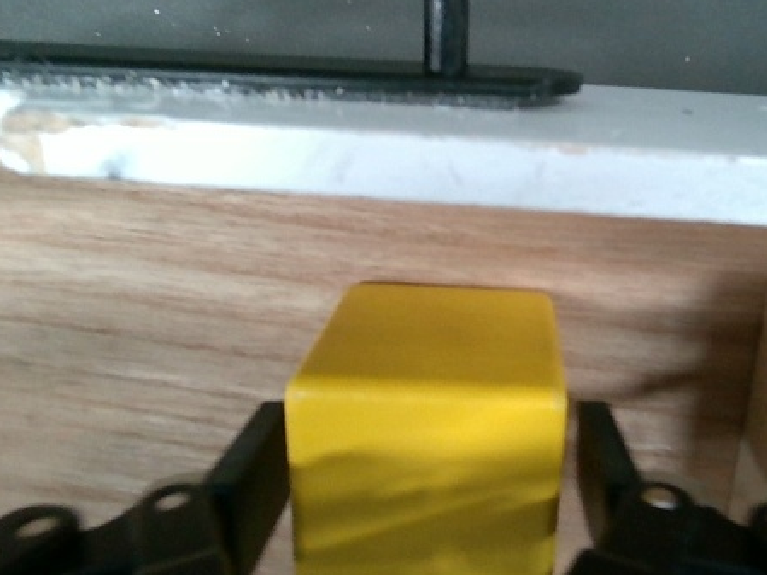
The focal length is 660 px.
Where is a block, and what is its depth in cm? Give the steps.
Pixel: (427, 394)
Edge pixels: (287, 444), (562, 452)
Apparent size = √((562 − 287)² + (452 − 444)²) = 275 px
Physical size ≈ 4.9 cm
Distance from the camera = focal length × physical size ÷ apparent size = 660 × 4.9 ÷ 275 = 11.8 cm
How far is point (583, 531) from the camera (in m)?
0.173
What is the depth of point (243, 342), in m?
0.165
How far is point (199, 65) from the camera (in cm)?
10.8
